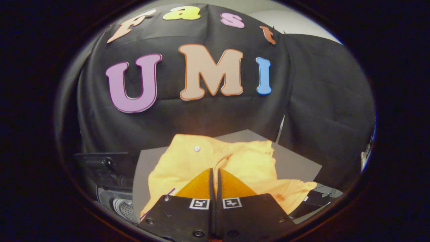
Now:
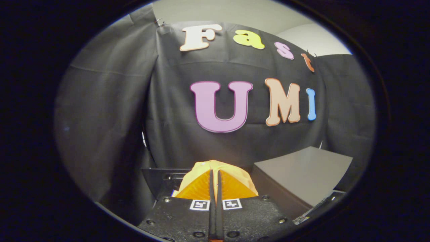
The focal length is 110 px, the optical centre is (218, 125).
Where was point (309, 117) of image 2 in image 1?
[259, 91]
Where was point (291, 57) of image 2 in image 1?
[240, 26]
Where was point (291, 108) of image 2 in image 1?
[224, 77]
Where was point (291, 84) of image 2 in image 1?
[226, 50]
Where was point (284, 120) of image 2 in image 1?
[213, 92]
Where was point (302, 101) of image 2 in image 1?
[248, 71]
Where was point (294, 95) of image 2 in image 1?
[231, 62]
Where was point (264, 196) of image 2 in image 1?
on the gripper
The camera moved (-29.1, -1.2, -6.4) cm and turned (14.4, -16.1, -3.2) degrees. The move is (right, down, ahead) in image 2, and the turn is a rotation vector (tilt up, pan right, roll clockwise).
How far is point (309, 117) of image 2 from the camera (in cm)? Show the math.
Same point in image 1: (259, 91)
Lens distortion: too large to triangulate
Depth ≈ 66.4 cm
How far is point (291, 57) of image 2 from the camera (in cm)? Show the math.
Same point in image 1: (240, 26)
Lens distortion: too large to triangulate
Depth ≈ 57.7 cm
